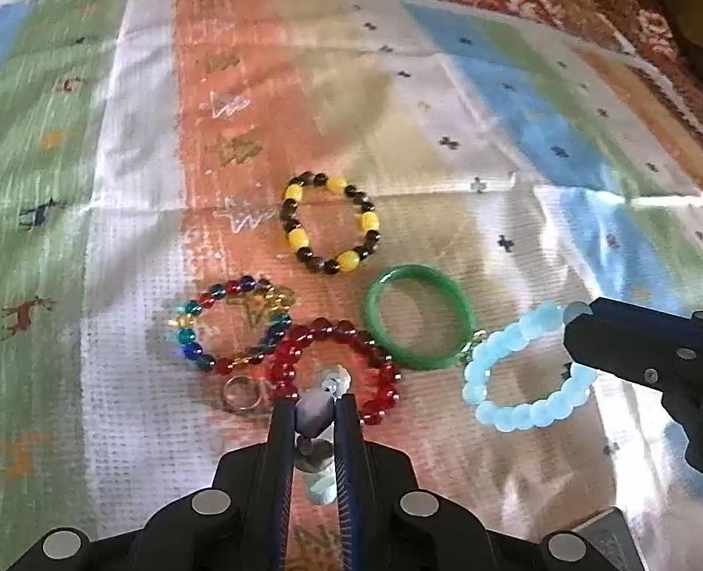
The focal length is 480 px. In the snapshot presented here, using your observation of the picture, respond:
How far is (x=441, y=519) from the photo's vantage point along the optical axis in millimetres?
72

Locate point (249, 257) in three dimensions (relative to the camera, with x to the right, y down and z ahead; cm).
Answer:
(-6.3, -1.8, 29.3)

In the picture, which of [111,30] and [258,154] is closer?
[258,154]

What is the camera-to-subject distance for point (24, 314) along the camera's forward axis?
0.737 ft

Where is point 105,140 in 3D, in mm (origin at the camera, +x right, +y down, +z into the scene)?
(-185, -112, 319)

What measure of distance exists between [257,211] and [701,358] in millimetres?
272

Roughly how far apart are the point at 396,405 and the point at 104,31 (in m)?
0.46

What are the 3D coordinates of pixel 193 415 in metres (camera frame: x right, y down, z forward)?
(-0.078, 0.065, 0.225)

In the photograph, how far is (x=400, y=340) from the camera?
287 millimetres

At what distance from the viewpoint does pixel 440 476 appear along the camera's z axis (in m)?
0.24

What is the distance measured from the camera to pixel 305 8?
1.703 feet

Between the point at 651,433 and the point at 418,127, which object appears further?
the point at 418,127

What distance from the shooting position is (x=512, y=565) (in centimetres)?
6.5

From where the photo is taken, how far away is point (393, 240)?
0.33 m

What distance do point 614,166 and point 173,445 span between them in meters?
0.52

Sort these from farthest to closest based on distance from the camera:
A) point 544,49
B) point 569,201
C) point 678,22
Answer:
point 678,22 → point 544,49 → point 569,201

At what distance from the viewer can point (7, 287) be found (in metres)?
0.23

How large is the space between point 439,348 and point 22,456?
0.24 m

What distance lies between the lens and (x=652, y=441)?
0.28 meters

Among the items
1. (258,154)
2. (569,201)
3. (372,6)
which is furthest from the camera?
(372,6)

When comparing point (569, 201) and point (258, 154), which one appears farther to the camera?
point (569, 201)

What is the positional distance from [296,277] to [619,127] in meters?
0.54

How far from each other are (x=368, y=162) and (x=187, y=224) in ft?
0.49
